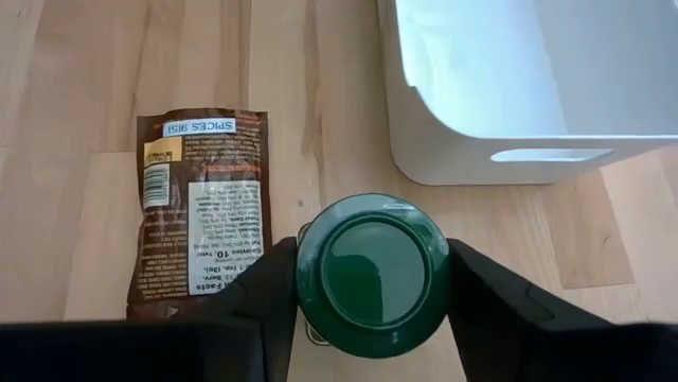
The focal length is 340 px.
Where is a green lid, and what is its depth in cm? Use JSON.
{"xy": [373, 272], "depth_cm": 8.9}
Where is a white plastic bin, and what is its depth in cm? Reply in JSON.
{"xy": [533, 81], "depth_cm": 24.5}
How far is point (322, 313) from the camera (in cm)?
8.7
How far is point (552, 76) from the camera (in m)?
0.245
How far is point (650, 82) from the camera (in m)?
0.179
